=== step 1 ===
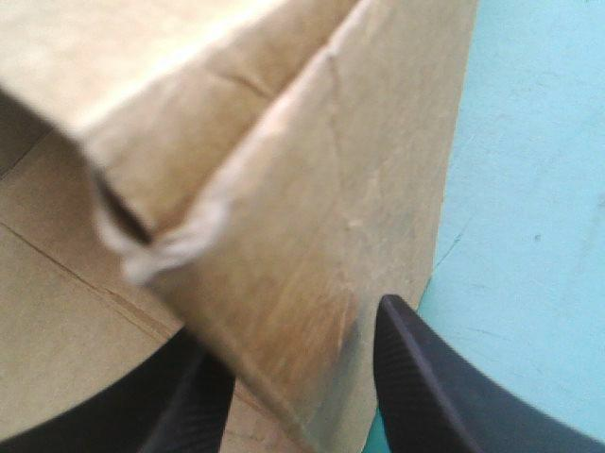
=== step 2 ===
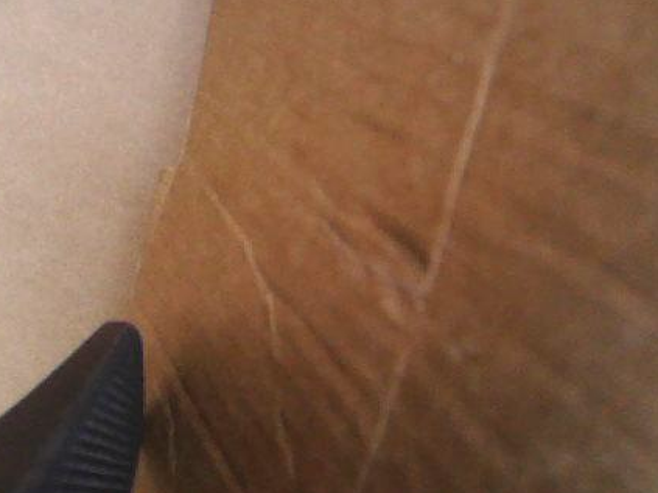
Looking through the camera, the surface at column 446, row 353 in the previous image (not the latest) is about 90 millimetres away.
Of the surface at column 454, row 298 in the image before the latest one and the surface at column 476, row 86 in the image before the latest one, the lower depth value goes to the surface at column 454, row 298 in the image before the latest one.
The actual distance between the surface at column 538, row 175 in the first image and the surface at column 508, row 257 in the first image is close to 50 millimetres.
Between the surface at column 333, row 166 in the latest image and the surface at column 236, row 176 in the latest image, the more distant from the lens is the surface at column 236, row 176 in the latest image.
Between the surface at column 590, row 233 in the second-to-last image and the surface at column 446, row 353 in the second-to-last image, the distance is 177 millimetres.
